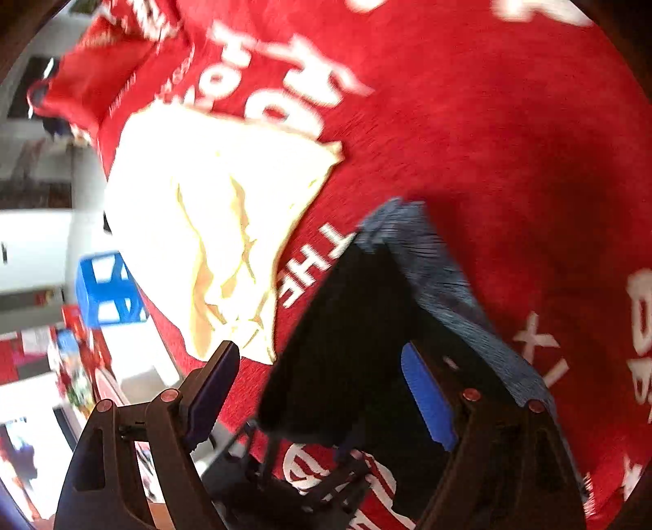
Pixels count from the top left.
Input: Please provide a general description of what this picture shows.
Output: The picture shows a gripper's dark jaws over a red covering with white lettering, on which a pale yellow cloth and a dark cloth with a blue-grey section lie, with a cluttered room visible to the left.
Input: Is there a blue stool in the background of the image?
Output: Yes, a blue stool is visible in the background.
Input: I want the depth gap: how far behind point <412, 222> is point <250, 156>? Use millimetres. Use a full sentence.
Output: The difference in camera distance, point <250, 156> minus point <412, 222>, is 59 mm.
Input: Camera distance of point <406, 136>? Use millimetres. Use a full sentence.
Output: Measured from the camera, point <406, 136> is 206 mm away.
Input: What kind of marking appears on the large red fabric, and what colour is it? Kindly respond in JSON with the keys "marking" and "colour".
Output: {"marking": "printed lettering", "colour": "white"}
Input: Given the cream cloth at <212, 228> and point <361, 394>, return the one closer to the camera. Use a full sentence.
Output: Measured from the camera, the closer of the cream cloth at <212, 228> and point <361, 394> is point <361, 394>.
